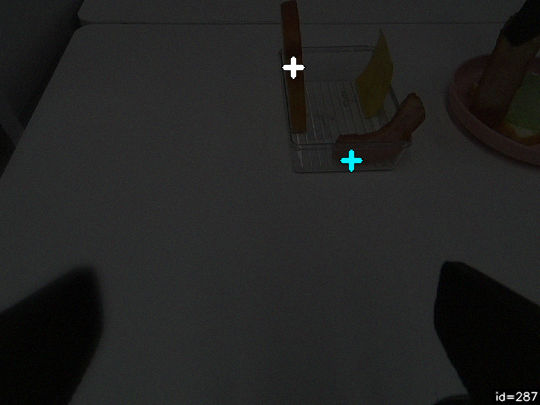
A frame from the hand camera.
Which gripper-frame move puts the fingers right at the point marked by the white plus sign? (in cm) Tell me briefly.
Head 3.2cm right, 3.0cm up and 36.8cm forward.
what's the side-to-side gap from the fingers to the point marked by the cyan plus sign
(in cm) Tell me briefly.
9.9cm right, more or less.
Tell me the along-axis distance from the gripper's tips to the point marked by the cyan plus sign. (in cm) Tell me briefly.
Roughly 34.9cm ahead of the tips.
